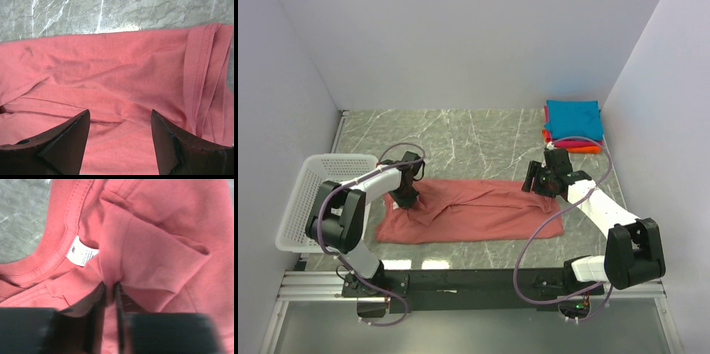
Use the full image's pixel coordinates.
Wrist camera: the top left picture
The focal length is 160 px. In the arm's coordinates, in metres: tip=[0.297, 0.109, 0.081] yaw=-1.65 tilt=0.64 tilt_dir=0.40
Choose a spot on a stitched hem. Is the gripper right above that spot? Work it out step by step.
Stitched hem: at (202, 67)
Going straight down, the gripper lands at: (139, 93)
Gap right in the image ~ 0.073 m
Gap up in the image ~ 0.038 m
Image right, in the arm's axes = (cos(yaw), sin(yaw)) = (cos(-1.65), sin(-1.65)) = (-0.079, -0.997)
Image up, in the arm's axes = (-sin(yaw), cos(yaw)) = (0.997, -0.079)
Move = gap right * image right + gap up * image up = 0.073 * (-0.079, -0.997) + 0.038 * (0.997, -0.079) = (0.032, -0.076) m
Target = tip + move = (0.297, 0.109) + (0.032, -0.076) = (0.329, 0.033) m
Length of the move = sqrt(0.032**2 + (-0.076)**2) = 0.082 m
Lined up (within 0.02 m)? 0.082 >= 0.02, so no
